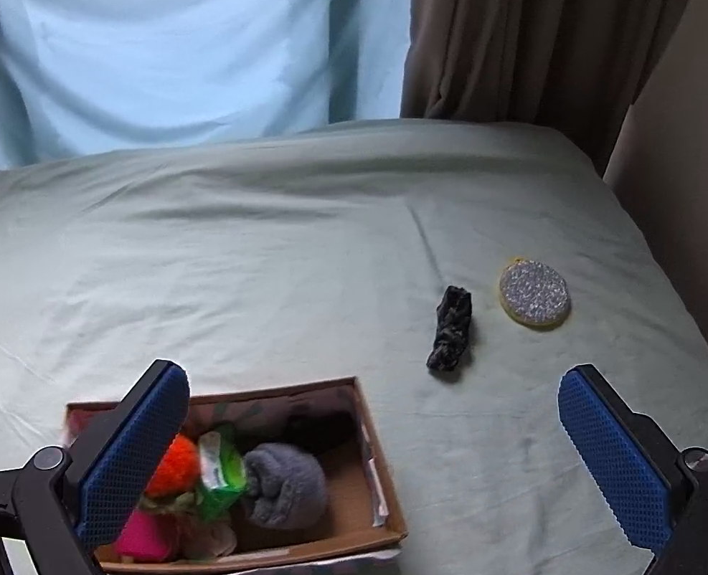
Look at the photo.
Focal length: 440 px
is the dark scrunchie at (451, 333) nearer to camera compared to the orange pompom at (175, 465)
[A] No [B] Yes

A

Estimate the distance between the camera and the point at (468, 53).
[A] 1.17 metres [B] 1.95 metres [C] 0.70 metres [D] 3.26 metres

C

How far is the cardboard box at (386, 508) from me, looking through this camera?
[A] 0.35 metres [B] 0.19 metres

A

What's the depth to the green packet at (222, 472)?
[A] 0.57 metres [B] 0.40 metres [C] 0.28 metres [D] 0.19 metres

B

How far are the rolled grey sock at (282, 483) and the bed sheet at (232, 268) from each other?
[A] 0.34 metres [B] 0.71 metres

A

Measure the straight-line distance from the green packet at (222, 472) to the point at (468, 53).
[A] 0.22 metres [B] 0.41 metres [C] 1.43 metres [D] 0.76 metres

D

